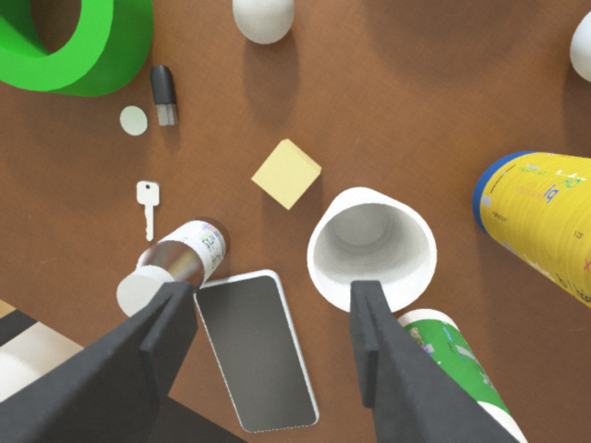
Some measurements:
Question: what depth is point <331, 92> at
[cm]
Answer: Depth: 25.1 cm.

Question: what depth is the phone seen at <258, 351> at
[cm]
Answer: Depth: 30.8 cm.

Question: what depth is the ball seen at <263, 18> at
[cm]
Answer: Depth: 20.9 cm.

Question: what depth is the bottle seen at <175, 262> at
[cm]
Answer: Depth: 21.1 cm.

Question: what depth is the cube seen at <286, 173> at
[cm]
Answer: Depth: 23.6 cm.

